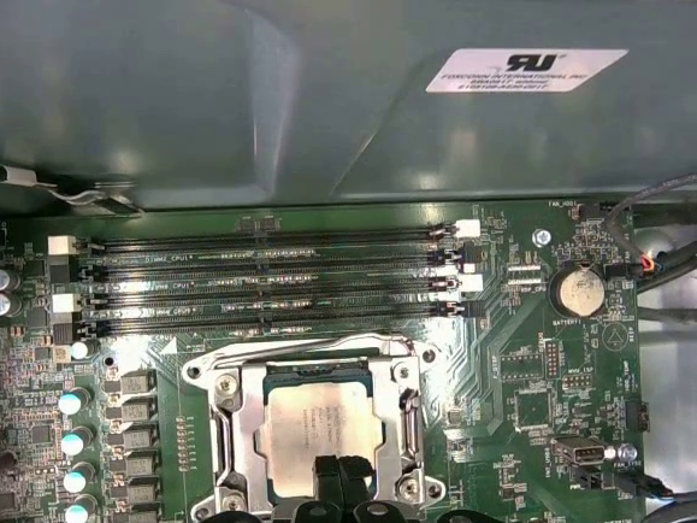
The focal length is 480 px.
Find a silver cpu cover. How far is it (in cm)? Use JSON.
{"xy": [342, 400], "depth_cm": 18.4}
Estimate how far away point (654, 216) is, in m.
0.22
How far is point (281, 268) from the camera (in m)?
0.19
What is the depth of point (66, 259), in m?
0.17
